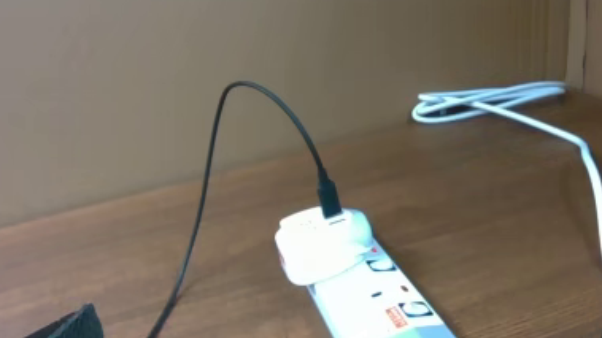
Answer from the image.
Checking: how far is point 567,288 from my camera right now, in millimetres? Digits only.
354
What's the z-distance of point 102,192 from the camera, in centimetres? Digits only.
62
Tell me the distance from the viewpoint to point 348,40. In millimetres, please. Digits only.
616
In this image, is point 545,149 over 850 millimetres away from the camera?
Nope.
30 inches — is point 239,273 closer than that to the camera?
Yep.
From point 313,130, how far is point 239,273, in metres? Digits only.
0.26
